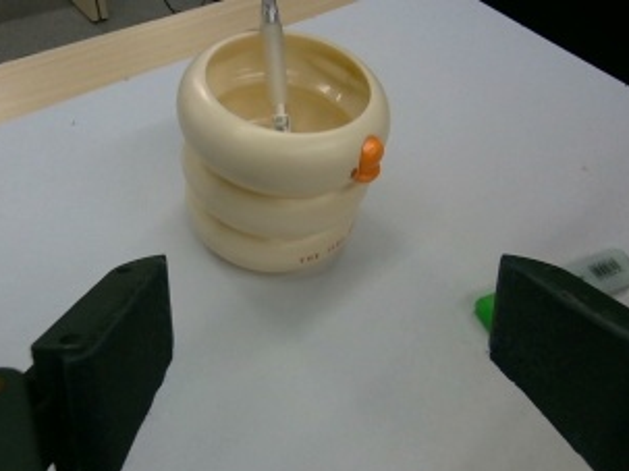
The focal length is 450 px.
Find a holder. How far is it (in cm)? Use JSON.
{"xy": [283, 177], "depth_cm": 19.2}
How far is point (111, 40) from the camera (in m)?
0.412
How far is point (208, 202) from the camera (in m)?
0.226
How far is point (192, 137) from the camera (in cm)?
20.1
